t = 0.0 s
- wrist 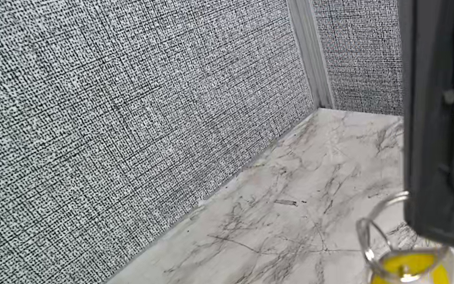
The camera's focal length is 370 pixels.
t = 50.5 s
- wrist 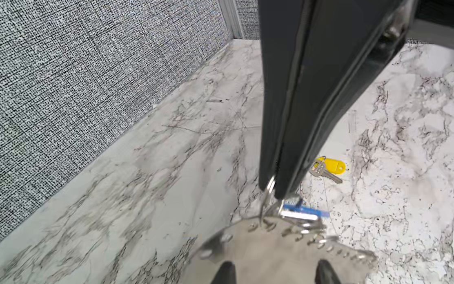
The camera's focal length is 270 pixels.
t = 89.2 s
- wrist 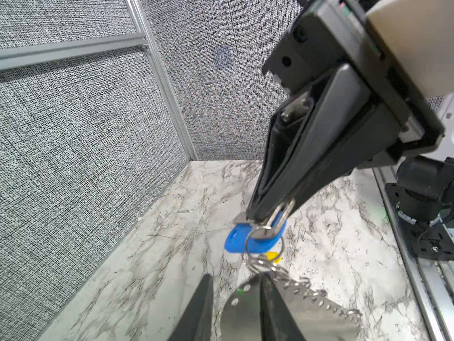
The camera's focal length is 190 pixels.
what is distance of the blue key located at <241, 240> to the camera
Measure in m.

0.105 meters

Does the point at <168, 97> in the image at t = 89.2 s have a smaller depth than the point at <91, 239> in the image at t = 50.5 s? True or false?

False

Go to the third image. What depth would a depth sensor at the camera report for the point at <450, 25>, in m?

0.069 meters

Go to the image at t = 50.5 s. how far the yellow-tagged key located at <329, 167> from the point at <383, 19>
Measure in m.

0.364 meters

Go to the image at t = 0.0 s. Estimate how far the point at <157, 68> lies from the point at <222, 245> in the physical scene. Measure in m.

0.287 meters

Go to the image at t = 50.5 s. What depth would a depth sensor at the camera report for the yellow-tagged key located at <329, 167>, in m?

0.398 meters

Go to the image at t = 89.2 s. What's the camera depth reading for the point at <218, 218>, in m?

0.561 meters

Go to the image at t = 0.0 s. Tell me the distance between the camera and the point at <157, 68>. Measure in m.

0.674 meters

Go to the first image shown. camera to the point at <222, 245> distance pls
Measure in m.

0.559 meters

